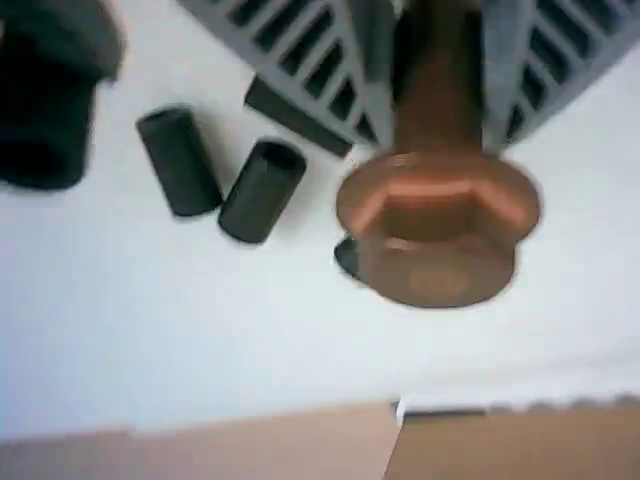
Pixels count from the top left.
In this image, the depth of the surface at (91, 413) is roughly 0.226 meters.
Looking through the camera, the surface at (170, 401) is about 0.240 meters away.
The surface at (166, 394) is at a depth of 0.241 meters.
